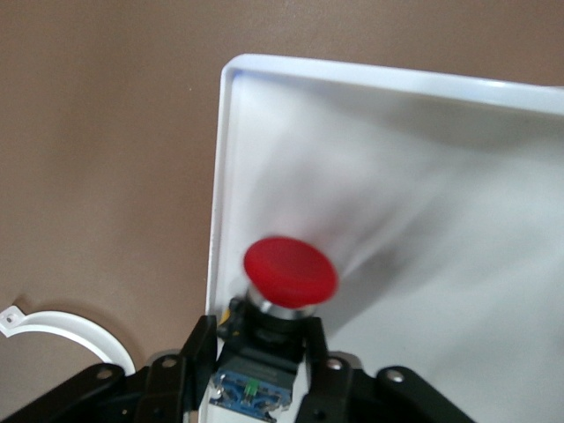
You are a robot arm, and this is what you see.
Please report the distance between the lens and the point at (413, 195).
6.0 inches
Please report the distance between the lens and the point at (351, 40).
9.9 inches
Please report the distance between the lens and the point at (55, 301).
14.7 inches
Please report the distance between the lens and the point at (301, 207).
6.4 inches
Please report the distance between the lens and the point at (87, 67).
11.0 inches
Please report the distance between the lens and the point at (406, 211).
6.1 inches
